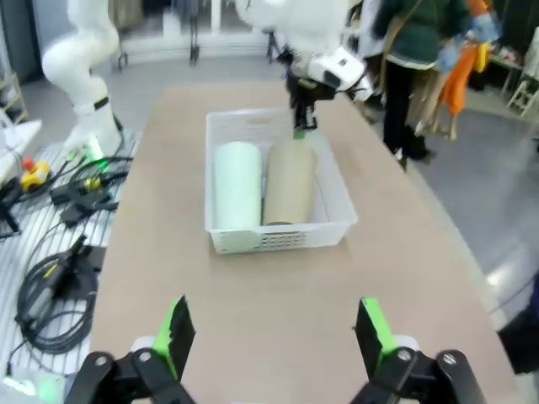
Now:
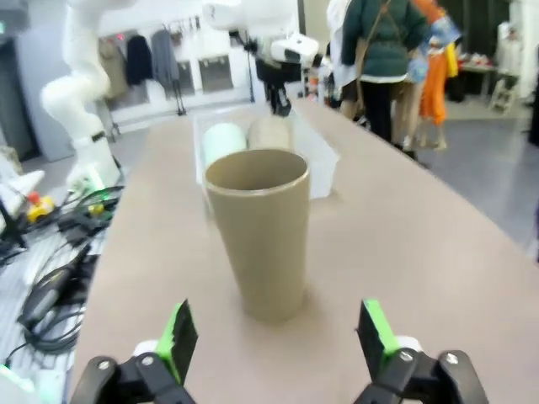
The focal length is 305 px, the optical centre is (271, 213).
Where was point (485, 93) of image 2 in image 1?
[506, 88]
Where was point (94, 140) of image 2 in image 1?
[97, 107]
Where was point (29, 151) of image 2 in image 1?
[32, 72]
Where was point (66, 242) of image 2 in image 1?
[60, 222]
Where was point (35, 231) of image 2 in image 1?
[27, 201]
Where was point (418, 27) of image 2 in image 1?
[458, 19]
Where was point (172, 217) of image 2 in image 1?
[174, 243]
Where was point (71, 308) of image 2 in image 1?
[65, 304]
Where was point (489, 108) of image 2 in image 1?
[507, 105]
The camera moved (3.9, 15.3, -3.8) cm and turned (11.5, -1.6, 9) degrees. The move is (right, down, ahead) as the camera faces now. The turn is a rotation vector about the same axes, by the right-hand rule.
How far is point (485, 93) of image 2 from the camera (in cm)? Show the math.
In image 1: (506, 88)
Lens distortion: too large to triangulate
Depth by eye: about 419.3 cm
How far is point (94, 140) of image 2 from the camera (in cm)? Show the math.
In image 1: (97, 107)
Lens distortion: too large to triangulate
Depth by eye: about 79.3 cm
